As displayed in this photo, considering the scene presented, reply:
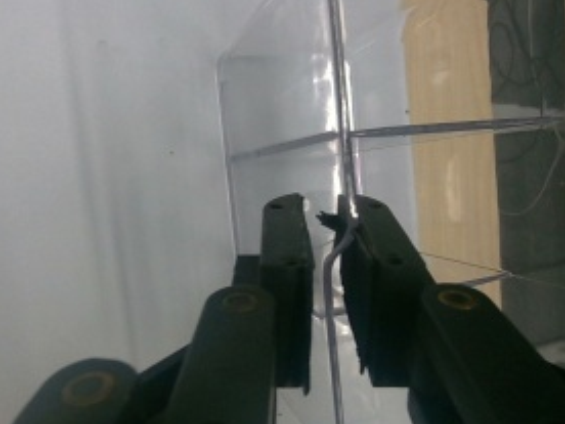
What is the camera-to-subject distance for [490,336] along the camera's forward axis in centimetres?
6.5

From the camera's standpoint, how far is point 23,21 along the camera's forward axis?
143 mm

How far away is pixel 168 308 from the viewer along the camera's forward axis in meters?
0.169

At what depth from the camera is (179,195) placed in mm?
170

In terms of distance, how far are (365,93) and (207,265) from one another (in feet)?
0.383

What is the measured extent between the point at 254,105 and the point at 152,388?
0.138 m

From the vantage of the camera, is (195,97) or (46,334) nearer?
(46,334)

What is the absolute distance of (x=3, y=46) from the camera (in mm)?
140

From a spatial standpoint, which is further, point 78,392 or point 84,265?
point 84,265

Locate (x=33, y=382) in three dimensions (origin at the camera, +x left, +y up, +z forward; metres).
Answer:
(0.082, -0.056, 0.146)

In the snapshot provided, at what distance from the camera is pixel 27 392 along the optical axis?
14.6 cm

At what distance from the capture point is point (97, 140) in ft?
0.508

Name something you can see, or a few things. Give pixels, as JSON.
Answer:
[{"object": "box", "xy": [289, 105]}]

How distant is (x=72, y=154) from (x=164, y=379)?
112mm

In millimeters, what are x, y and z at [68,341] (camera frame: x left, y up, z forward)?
(73, -44, 152)

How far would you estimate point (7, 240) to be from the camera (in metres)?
0.142

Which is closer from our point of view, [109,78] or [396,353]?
[396,353]

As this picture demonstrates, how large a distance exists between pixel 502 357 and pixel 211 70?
0.149 meters
